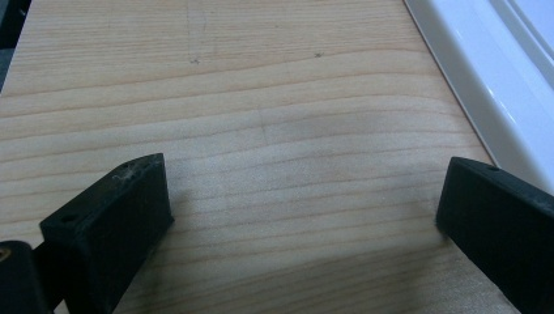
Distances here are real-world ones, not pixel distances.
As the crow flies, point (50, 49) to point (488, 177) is 17.7 centimeters.
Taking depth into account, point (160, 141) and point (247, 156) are 3.5 centimeters apart.
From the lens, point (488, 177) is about 7.1 centimeters away.
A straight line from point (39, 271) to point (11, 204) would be 6.6 centimeters long.
